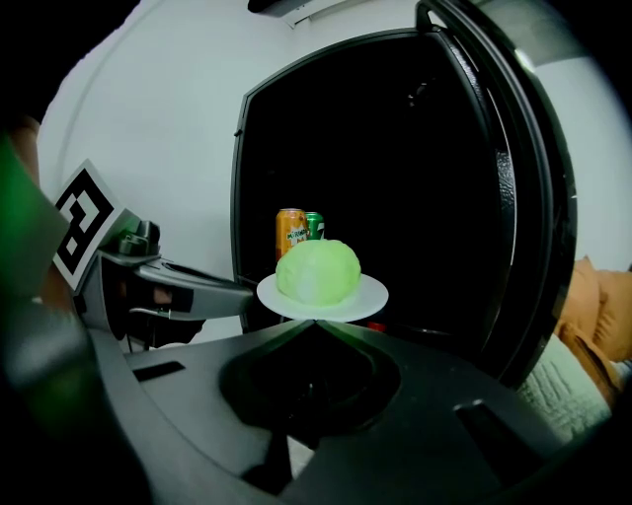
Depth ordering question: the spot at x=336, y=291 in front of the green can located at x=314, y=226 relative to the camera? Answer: Yes
